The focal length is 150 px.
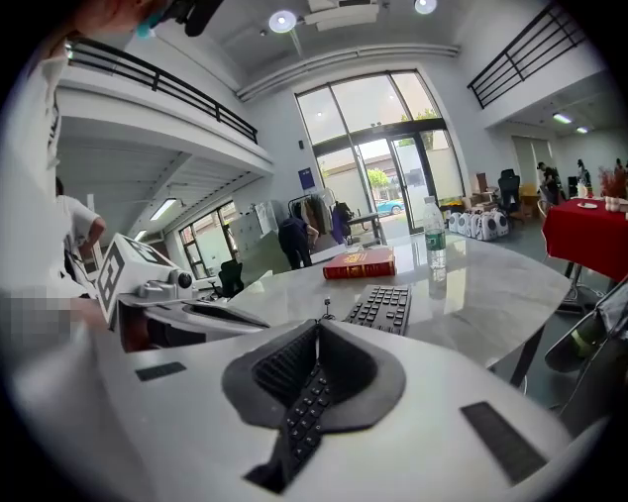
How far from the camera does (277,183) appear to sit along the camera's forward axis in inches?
128.43

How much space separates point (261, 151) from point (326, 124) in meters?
1.677

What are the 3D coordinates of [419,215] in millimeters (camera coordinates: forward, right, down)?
(3017, 2465, -820)

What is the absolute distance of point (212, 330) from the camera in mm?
86

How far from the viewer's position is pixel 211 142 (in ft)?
5.235

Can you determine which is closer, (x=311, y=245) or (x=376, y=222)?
(x=311, y=245)

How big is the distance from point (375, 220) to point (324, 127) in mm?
2511

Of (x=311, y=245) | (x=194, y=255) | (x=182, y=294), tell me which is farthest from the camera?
(x=194, y=255)

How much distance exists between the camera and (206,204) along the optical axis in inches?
146.97

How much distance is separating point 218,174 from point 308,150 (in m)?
2.112

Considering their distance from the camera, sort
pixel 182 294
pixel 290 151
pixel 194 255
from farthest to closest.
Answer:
pixel 194 255 → pixel 290 151 → pixel 182 294

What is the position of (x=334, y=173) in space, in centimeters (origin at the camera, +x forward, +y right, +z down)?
(322.3, 46.9, -179.5)

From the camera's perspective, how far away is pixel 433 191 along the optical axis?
9.036 feet

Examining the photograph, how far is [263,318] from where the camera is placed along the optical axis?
1.509 ft

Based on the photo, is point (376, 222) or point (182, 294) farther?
point (376, 222)

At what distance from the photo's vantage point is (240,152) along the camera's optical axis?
2.197 m

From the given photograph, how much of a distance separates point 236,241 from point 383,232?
3528 millimetres

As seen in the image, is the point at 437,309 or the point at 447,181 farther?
the point at 447,181

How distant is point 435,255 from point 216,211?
4.946 m

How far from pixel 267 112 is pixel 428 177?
4153 millimetres

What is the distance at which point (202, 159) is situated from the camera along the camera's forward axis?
6.805 ft

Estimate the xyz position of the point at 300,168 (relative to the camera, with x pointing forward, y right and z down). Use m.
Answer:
(3.102, -0.306, -1.847)

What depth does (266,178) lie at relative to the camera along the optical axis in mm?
3276
